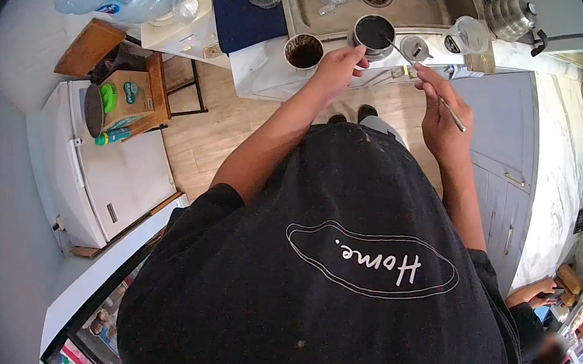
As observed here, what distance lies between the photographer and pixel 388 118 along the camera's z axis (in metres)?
1.311

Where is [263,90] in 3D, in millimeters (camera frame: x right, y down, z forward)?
(-71, -221, 534)

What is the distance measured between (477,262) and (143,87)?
135.7 cm

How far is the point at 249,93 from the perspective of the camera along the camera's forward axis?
1.779 feet

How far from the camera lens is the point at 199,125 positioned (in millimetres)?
1480

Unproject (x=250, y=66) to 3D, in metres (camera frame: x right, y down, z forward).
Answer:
(-0.105, -0.283, 0.515)

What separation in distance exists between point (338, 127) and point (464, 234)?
0.271 metres

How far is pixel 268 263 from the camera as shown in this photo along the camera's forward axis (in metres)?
0.279

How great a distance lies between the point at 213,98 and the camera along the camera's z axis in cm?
139.4

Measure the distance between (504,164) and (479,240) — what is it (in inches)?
28.86

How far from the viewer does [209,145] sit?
1.490 meters

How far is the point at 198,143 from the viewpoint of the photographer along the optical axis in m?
1.509

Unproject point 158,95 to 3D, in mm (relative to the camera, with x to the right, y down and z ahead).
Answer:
(-654, -425, 952)

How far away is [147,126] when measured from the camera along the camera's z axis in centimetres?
108.0

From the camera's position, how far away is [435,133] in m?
0.262

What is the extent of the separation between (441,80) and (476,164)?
3.170 feet

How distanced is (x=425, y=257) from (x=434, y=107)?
19.1 centimetres
